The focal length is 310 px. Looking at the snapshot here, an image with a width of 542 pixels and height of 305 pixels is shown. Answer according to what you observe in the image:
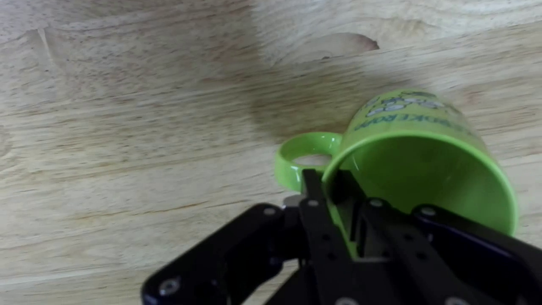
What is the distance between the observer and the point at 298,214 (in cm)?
12.7

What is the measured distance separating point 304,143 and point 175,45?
113 mm

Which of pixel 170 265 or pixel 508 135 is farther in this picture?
pixel 508 135

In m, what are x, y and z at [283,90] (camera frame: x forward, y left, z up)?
(0.226, -0.007, 0.047)

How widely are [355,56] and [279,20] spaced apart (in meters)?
0.059

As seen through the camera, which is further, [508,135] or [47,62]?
[508,135]

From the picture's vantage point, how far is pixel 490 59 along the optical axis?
0.223 metres

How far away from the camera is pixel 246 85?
0.224m

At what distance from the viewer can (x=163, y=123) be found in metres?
0.232

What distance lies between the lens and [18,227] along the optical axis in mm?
260

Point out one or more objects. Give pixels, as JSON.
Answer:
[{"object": "mug", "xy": [415, 123]}]

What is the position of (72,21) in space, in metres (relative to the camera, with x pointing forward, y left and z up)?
(0.207, 0.133, 0.088)

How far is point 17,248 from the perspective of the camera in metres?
0.267

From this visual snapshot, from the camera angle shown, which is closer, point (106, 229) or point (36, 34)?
point (36, 34)

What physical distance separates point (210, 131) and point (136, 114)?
0.180 feet

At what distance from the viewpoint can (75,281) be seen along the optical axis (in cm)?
28.1

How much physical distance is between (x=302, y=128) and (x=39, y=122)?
19.5 cm

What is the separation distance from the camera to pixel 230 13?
8.16 inches
